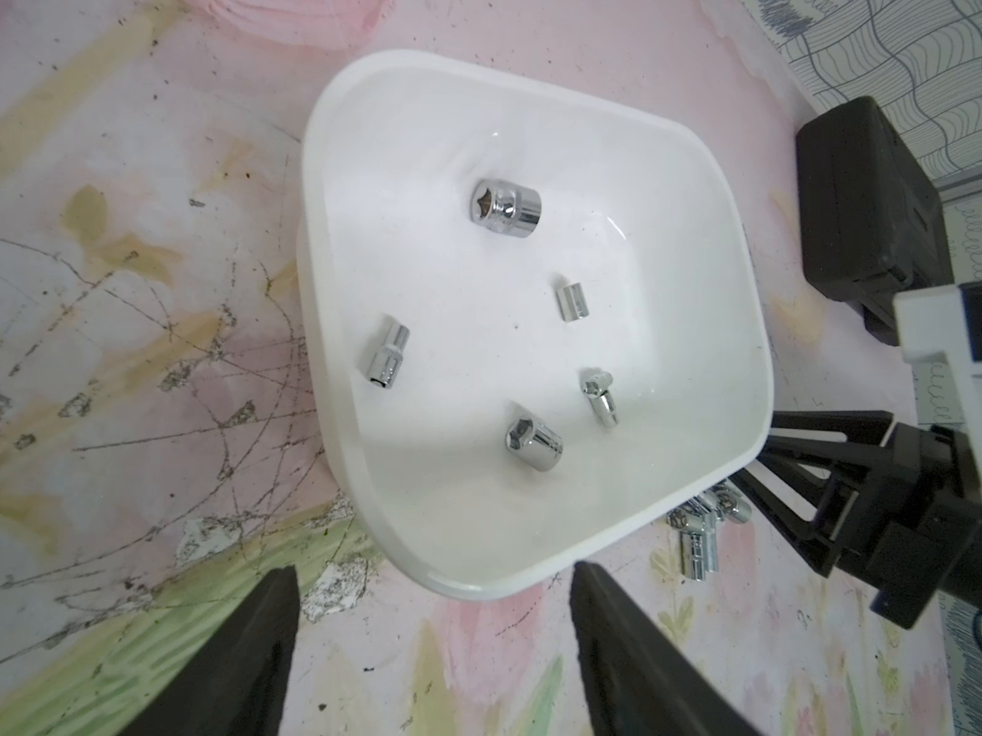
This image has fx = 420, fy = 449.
Centering the tool tip on the largest socket calls for a sideways translation of 3.5 cm to the right.
The axial distance from the jaws to the largest socket is 15.8 cm.
